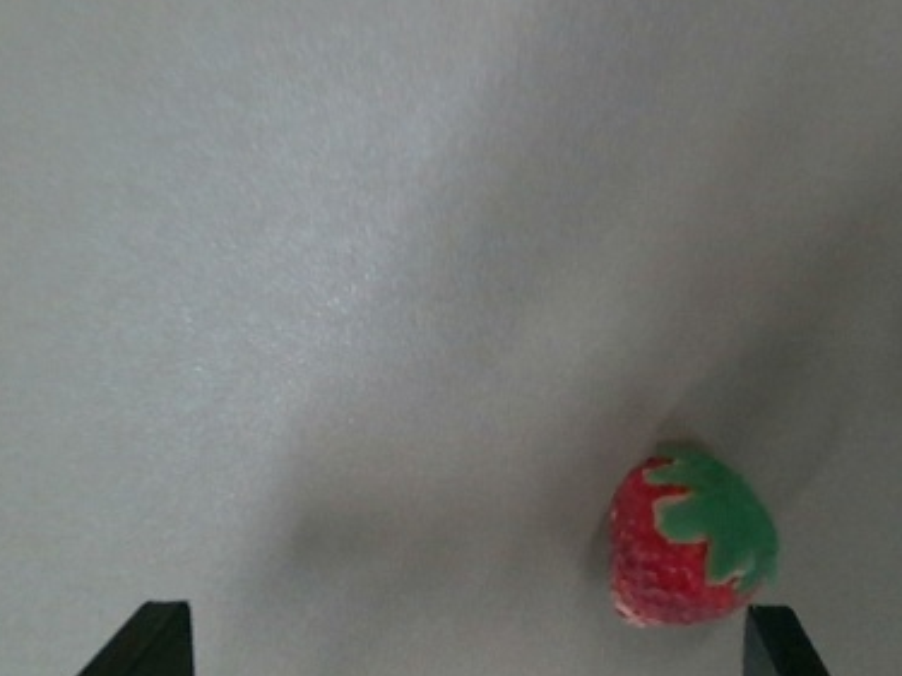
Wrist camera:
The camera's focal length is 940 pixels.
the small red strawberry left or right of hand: right
